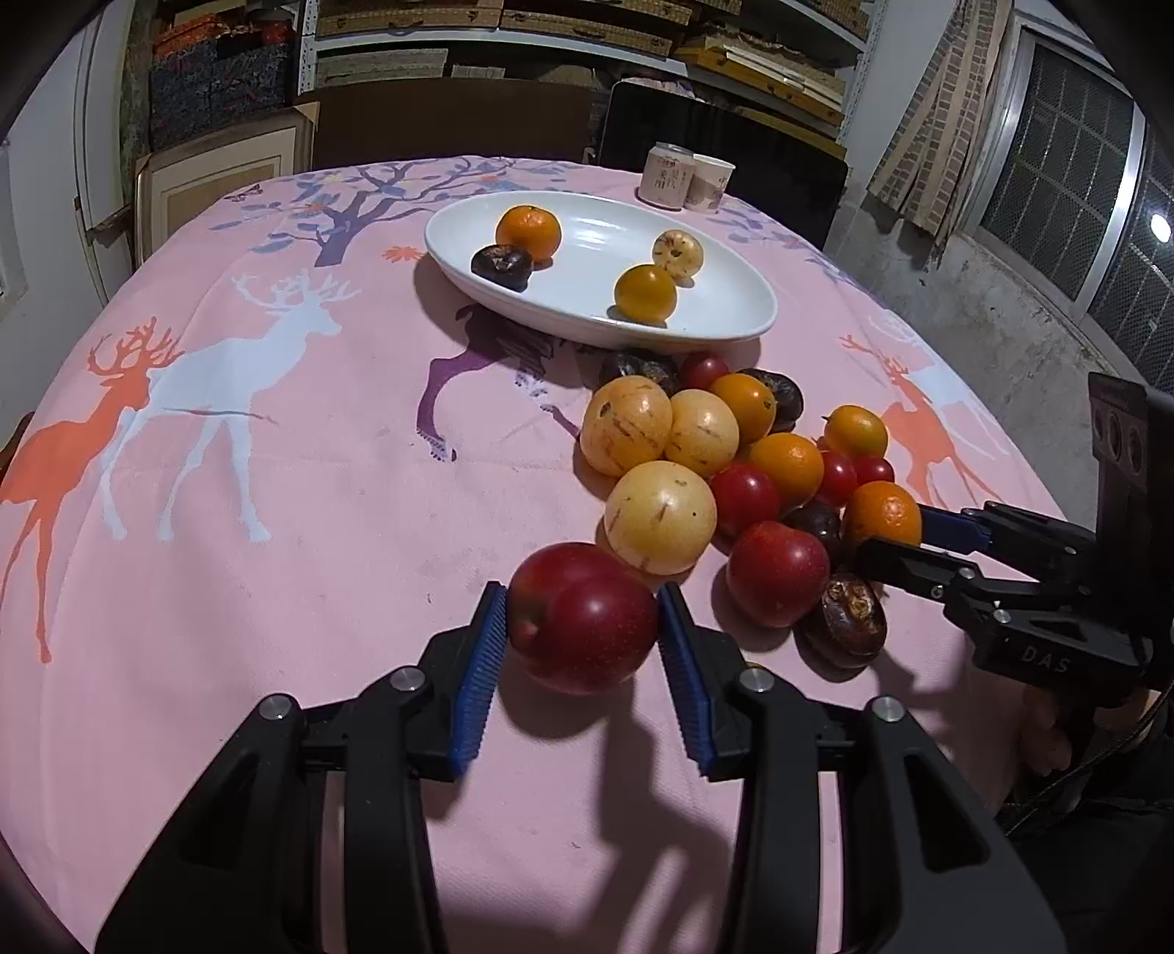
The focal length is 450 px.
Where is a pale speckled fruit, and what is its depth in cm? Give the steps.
Position in the image: (629, 412)
Endpoints: (612, 476), (640, 376)
Span in pixels = √((640 − 612)² + (476 − 376)²) = 104 px
Actual span ≈ 4.2 cm
Depth = focal length × actual span ÷ span in pixels = 450 × 4.2 ÷ 104 = 18.2 cm
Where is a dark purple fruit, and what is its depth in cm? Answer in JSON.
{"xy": [507, 266], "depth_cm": 25.1}
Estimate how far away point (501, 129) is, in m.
1.022
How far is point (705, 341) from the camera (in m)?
0.222
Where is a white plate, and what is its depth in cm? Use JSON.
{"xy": [609, 236], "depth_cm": 36.7}
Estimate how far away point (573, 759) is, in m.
0.117
